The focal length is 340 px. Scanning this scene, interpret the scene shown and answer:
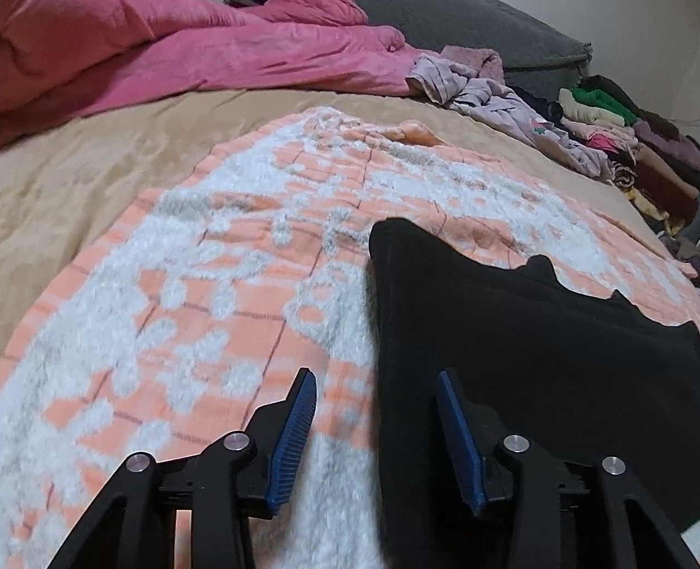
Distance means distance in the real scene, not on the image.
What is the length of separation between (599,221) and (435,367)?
592mm

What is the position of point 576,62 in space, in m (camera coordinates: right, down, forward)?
(1.301, -1.341, 1.352)

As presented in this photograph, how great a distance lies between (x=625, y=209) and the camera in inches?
27.40

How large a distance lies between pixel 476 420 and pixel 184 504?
7.9cm

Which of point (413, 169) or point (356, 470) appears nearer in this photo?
point (356, 470)

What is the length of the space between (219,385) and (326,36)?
2.797 ft

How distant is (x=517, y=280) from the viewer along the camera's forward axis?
0.729 feet

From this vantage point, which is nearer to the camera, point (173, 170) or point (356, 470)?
point (356, 470)

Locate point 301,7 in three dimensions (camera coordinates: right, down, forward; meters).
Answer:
(-0.249, -1.258, 1.155)

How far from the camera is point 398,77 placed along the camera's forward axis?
0.76m

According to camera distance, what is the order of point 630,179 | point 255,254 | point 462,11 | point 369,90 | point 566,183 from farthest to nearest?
point 462,11 > point 630,179 > point 369,90 > point 566,183 > point 255,254

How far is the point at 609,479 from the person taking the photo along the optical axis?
51 millimetres

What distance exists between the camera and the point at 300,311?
18.9 centimetres

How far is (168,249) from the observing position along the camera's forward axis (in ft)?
0.66

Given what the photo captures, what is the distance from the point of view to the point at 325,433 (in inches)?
5.44

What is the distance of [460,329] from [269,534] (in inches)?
5.18

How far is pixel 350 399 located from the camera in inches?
6.34

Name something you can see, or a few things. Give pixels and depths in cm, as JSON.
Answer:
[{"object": "black garment", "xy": [541, 342], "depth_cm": 16.7}]
